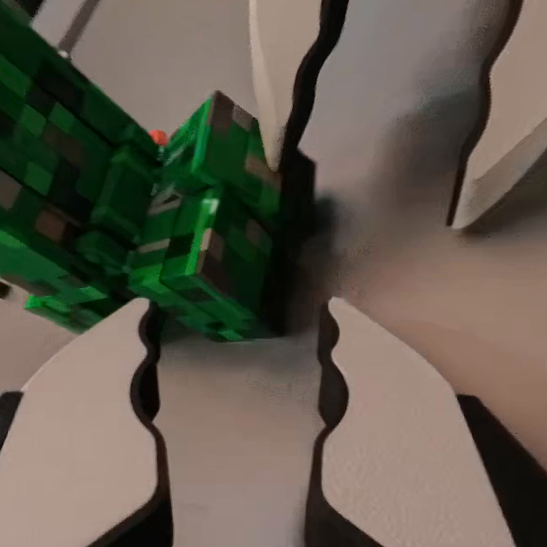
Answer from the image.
Give the depth of the spot at (392, 439) relative to the camera.
A. 1.7 centimeters
B. 17.6 centimeters
C. 8.1 centimeters
D. 3.7 centimeters

C. 8.1 centimeters

Is it the spot at (15, 507) or the spot at (51, 332) that's farther from the camera?
A. the spot at (51, 332)
B. the spot at (15, 507)

A. the spot at (51, 332)

How far does the spot at (284, 331) lie from the point of view of this shot?
A. 17.6 centimeters
B. 26.1 centimeters

A. 17.6 centimeters

If I'm looking through this camera, how far away is the spot at (57, 330)?
A. 26.2 centimeters
B. 169.3 centimeters
C. 90.9 centimeters
D. 48.8 centimeters

A. 26.2 centimeters

